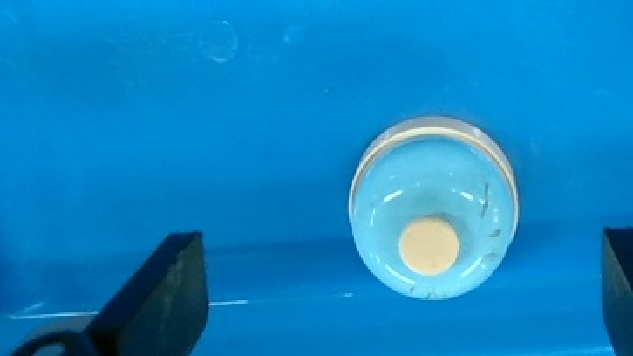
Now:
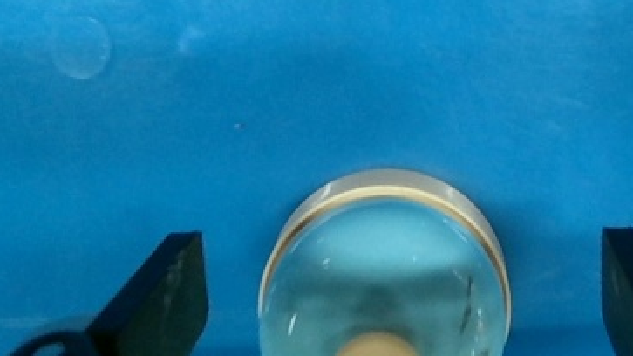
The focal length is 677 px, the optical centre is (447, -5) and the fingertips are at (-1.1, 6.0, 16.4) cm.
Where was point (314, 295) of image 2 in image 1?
[386, 198]
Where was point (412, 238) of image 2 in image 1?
[448, 160]
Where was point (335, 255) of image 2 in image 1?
[398, 173]
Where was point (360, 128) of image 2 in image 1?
[411, 89]
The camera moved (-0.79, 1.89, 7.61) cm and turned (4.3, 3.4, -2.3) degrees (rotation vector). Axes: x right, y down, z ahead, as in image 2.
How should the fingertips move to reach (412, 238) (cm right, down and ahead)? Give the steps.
In image 1: (448, 160)
Lens distortion: small
Corrected for the turn = (448, 160) rotated by (-4.3, -3.4, 2.3) degrees = (400, 214)
Parallax in y = 214 - 238 = -24 px
Pixels from centre = 214 - (-5) = 219 px
Depth = (focal length · move down - pixels from centre · move ahead) / parallax = (677 · 1.89 - 219 · 7.61) / (-24) = (1279.53 - 1666.59) / (-24) = -387.06 / (-24) = 16.1 cm
Right of the camera = (x - centre x) · depth / focal length = (412 - 447) · 16.1 / 677 = -0.8 cm
Down from the camera = (y - centre y) · depth / focal length = (238 - (-5)) · 16.1 / 677 = 5.8 cm
From the fingertips = (right, down, depth) - fingertips = (-0.8, 5.8, 16.1) - (-1.1, 6.0, 16.4) = (0.3, -0.2, -0.3) cm
If I closed now, would that point be between the fingertips? yes
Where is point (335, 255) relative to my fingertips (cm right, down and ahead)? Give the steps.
In image 1: (398, 173)
Lens distortion: small, but the shift is too small to rely on once the turn is undone
Estimated depth ≈ 15.2 cm
Right of the camera = (x - centre x) · depth / focal length = (335 - 447) · 15.2 / 677 = -2.5 cm
Down from the camera = (y - centre y) · depth / focal length = (255 - (-5)) · 15.2 / 677 = 5.8 cm
From the fingertips = (right, down, depth) - fingertips = (-2.5, 5.8, 15.2) - (-1.1, 6.0, 16.4) = (-1.4, -0.2, -1.2) cm
If I closed now, would that point be between the fingertips? yes
